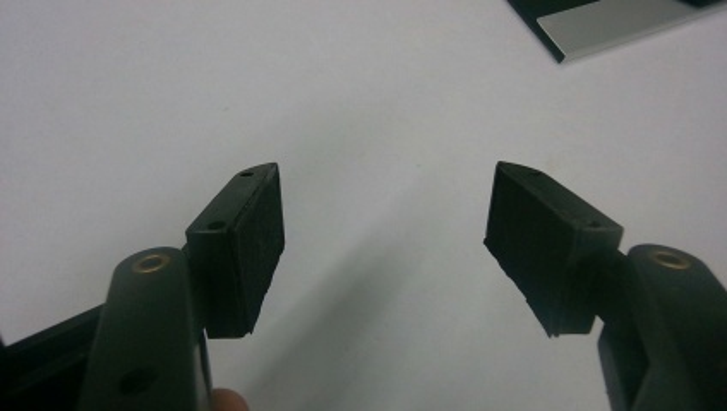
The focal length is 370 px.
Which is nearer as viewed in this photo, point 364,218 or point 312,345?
point 312,345

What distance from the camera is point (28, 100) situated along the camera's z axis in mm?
156

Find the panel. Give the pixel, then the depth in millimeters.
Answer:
[600, 21], 225 millimeters

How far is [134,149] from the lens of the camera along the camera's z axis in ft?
0.502

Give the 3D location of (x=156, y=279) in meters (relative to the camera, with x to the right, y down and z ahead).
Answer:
(-0.038, 0.014, 0.068)

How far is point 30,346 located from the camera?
0.203ft

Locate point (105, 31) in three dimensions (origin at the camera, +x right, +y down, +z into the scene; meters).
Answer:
(-0.123, -0.083, 0.176)

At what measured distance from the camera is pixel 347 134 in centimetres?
17.0

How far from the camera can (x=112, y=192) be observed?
0.472ft

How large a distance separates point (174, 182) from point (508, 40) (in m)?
0.191

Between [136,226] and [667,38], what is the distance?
12.16 inches

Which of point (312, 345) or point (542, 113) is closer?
point (312, 345)

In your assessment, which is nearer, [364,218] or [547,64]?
[364,218]

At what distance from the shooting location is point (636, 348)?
0.060 metres

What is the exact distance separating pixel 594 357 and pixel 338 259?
0.347 ft

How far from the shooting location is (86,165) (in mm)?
147

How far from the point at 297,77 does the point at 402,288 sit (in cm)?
11.1

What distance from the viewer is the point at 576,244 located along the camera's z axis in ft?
0.240
